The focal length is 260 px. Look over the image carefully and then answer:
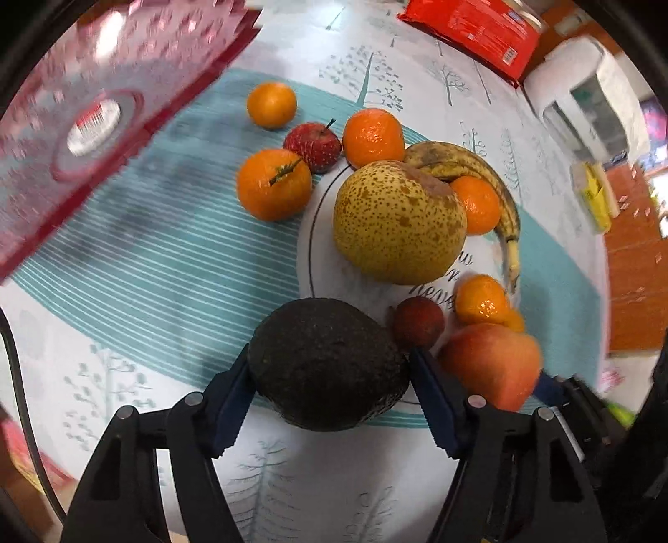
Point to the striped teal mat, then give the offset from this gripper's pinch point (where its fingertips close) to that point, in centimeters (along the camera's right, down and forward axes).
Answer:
[146, 259], offset (-10.0, -4.8, -1.9)

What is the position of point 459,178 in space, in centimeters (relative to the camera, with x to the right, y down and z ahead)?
(8.5, -7.1, 14.7)

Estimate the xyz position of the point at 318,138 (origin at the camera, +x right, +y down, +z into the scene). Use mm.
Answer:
(-8, -79, 124)

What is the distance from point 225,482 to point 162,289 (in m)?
0.115

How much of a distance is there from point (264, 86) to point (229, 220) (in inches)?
3.45

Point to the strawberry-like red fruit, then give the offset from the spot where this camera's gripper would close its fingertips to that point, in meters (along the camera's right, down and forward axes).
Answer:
(312,146), offset (-0.011, -0.109, -0.006)

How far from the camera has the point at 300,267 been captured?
0.137 m

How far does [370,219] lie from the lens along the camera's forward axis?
0.312ft

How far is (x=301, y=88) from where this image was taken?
15.6 cm

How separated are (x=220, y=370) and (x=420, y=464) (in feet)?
0.484

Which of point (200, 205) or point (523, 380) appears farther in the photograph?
point (200, 205)

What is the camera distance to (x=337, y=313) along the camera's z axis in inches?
3.60

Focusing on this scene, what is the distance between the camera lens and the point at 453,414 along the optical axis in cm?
6.6

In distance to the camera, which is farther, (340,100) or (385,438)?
(340,100)

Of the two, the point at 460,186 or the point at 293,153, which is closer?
the point at 293,153

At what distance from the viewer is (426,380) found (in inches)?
3.45

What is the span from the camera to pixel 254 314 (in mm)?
126

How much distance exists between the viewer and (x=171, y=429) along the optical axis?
0.176 ft

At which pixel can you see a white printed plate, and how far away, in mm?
[307, 233], 141 mm

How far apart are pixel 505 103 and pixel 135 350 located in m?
0.544
